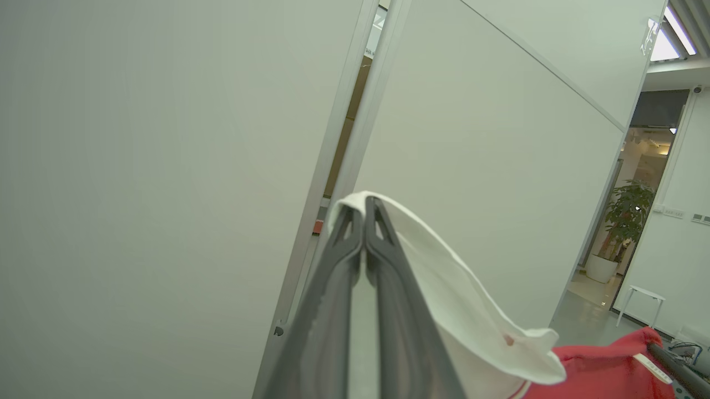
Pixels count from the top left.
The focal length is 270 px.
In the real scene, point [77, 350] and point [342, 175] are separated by 21.5 in, point to point.
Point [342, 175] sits 21.2 in from the camera.
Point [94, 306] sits 16.5 in from the camera.
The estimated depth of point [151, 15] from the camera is 14.7 in.
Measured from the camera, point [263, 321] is 21.2 in away.
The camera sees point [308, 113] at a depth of 19.2 in.
